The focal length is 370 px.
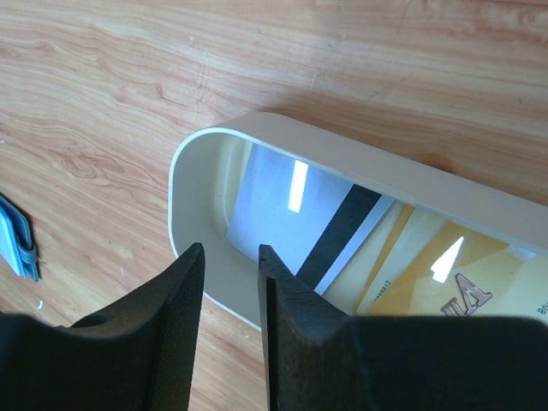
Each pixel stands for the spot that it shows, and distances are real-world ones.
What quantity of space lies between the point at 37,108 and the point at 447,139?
0.305 m

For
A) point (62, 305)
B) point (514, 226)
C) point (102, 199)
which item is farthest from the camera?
point (62, 305)

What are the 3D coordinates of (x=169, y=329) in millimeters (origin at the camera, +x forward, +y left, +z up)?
(78, 22, -27)

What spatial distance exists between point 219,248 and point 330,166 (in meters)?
0.108

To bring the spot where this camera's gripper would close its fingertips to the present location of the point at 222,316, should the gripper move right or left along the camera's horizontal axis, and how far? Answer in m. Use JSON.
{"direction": "left", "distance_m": 0.023}

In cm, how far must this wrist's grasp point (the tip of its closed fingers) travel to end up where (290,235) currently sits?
5.8

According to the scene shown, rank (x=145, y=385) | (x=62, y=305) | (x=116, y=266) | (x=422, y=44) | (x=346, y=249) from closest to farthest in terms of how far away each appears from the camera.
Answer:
(x=145, y=385) < (x=422, y=44) < (x=346, y=249) < (x=116, y=266) < (x=62, y=305)

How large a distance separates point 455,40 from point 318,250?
0.110 m

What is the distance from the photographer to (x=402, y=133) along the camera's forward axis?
0.161 meters

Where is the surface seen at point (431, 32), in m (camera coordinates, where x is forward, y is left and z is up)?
(0.141, -0.058, 0.065)

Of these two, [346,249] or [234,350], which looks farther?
[234,350]

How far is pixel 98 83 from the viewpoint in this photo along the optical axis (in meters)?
0.242

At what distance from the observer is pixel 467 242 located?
15.6 centimetres

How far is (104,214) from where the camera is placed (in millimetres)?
304

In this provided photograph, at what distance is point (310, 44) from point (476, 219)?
0.100 meters

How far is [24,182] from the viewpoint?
1.170 feet

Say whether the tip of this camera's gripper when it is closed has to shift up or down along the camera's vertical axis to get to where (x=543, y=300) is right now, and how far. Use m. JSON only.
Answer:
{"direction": "down", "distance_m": 0.018}

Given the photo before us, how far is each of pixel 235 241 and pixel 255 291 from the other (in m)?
0.033

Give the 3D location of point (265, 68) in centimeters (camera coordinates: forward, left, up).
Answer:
(17.9, 0.4, 6.7)

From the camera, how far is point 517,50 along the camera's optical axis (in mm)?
132

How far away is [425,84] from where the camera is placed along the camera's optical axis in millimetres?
149

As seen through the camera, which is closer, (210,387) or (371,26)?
(371,26)

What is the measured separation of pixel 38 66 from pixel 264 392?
31.0 cm

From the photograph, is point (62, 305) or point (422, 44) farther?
point (62, 305)

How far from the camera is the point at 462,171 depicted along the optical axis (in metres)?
0.156

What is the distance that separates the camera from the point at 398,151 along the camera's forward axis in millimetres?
165

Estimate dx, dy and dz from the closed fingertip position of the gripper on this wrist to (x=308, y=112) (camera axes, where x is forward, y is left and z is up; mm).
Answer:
(29, -33, 63)
